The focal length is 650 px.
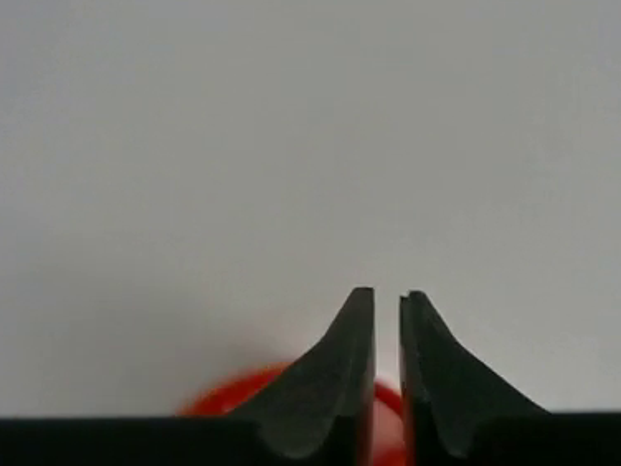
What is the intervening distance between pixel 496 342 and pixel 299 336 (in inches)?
4.29

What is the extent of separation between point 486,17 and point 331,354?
364mm

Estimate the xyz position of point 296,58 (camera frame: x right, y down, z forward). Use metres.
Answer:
(-0.008, -0.109, 0.409)

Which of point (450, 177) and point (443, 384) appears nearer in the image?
point (443, 384)

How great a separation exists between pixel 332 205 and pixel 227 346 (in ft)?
0.32

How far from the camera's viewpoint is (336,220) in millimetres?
379

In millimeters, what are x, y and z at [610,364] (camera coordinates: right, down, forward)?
(168, 74, 347)

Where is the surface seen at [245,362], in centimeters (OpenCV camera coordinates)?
(-3.4, 7.0, 36.0)

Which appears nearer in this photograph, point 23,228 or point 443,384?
point 443,384

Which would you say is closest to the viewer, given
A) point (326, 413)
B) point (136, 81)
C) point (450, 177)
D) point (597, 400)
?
point (326, 413)

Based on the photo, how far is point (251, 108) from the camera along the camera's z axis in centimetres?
40.1

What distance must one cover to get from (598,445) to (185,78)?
402 mm

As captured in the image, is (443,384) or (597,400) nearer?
(443,384)

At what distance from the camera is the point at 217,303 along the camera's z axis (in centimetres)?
36.9

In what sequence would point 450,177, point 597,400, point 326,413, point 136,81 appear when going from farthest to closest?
1. point 136,81
2. point 450,177
3. point 597,400
4. point 326,413

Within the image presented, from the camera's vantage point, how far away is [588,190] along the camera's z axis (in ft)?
1.23

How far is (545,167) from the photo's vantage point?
1.249 feet

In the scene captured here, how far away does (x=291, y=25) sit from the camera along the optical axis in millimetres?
416

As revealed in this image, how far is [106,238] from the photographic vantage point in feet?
1.26

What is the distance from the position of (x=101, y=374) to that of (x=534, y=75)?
30.9cm

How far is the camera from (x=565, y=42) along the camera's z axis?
403 millimetres

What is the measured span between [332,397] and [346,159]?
309 mm

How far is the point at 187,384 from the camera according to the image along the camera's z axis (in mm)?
359
